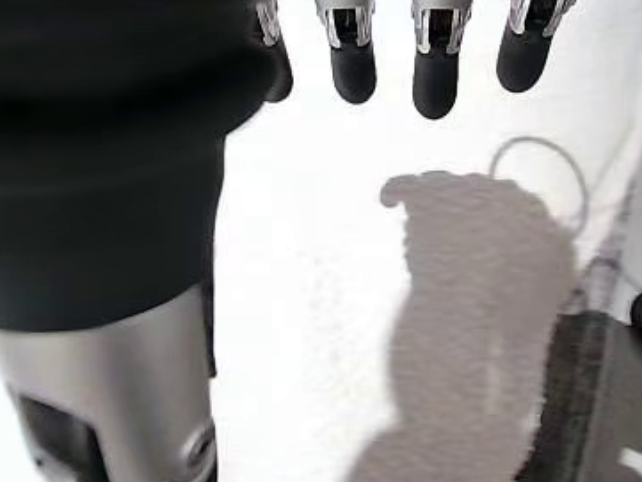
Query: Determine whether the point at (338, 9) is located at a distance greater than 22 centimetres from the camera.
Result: nope
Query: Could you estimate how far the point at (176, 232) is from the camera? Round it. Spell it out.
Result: six centimetres
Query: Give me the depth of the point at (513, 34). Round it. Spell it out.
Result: sixteen centimetres
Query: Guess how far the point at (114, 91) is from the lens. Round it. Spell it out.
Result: five centimetres
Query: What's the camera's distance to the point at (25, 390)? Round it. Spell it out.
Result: seven centimetres
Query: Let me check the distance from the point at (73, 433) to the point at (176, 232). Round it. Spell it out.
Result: three centimetres
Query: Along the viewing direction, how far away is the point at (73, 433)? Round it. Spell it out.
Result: seven centimetres
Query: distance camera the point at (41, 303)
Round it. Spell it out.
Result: six centimetres
